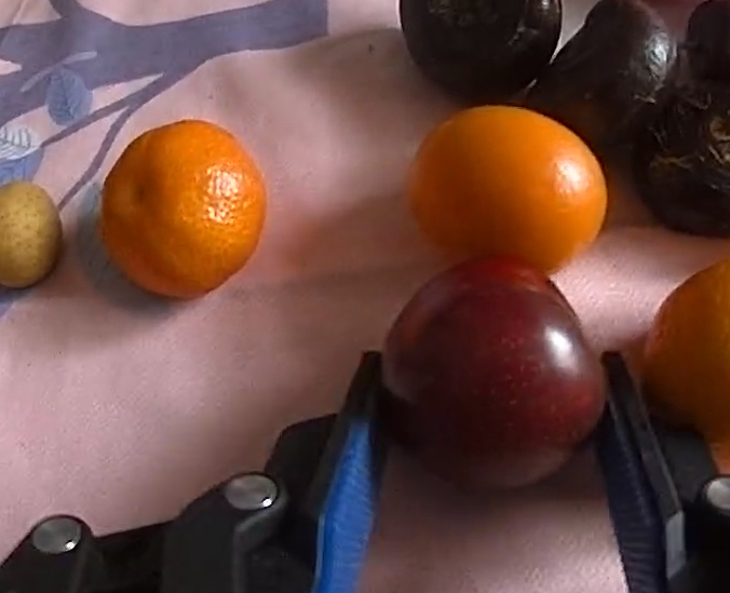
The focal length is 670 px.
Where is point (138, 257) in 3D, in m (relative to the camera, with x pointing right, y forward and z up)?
(-0.048, 0.135, 0.007)

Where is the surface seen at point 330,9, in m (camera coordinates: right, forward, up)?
(-0.012, 0.187, 0.085)

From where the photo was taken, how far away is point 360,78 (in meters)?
0.173

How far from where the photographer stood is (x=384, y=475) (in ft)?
0.413

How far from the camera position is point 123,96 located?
7.20 inches

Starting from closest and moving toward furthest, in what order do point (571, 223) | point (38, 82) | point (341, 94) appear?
point (571, 223) < point (341, 94) < point (38, 82)

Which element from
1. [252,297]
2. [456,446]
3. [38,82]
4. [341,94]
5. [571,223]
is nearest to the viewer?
[456,446]

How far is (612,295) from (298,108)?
0.308 feet

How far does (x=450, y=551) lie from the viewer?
11.7cm

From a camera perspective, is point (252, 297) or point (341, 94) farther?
point (341, 94)

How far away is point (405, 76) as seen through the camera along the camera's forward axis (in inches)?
6.75

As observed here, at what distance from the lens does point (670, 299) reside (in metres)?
0.111

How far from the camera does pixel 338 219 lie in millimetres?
154

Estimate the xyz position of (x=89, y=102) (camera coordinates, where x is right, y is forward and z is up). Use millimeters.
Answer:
(-86, 184, 55)

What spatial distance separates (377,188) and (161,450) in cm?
7.8

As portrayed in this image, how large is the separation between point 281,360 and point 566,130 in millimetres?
76

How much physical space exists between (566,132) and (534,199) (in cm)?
1.7

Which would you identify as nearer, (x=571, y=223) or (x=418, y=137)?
(x=571, y=223)

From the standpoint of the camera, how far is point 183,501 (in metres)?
0.129

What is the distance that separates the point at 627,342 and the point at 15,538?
0.142 meters

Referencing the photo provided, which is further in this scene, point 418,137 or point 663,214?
point 418,137

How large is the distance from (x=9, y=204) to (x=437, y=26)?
11.6 centimetres

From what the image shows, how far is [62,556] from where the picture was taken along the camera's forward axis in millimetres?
75
